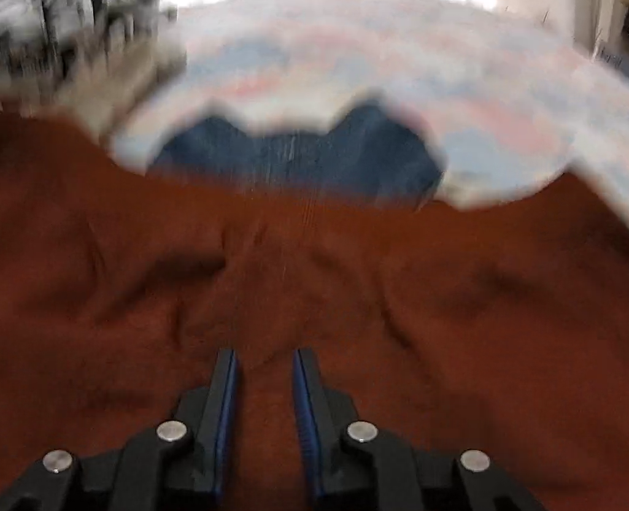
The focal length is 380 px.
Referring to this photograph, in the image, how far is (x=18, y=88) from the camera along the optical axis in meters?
0.202

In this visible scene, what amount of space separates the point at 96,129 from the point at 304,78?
218mm

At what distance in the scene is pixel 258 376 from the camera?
0.117 meters

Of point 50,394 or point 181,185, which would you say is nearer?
point 50,394

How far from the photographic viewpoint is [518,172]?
25.5cm

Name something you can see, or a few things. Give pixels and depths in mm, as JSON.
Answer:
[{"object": "large rust-brown garment", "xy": [386, 281], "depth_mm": 150}]

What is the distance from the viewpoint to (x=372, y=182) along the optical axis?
22.1 cm

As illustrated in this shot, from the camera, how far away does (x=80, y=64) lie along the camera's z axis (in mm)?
236

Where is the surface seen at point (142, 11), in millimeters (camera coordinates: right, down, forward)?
(-163, -247, 290)

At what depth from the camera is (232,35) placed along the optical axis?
0.499 metres

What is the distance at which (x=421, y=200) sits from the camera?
20.5cm

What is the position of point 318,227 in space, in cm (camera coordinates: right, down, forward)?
(0.2, -1.3, 17.0)

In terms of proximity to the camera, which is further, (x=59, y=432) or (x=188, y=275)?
(x=188, y=275)

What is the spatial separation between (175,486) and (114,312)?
8.6 cm

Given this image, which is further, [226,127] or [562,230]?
[226,127]

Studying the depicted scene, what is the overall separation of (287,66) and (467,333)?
1.234 ft

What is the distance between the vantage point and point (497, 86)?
1.253 feet

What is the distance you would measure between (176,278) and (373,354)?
8.0cm
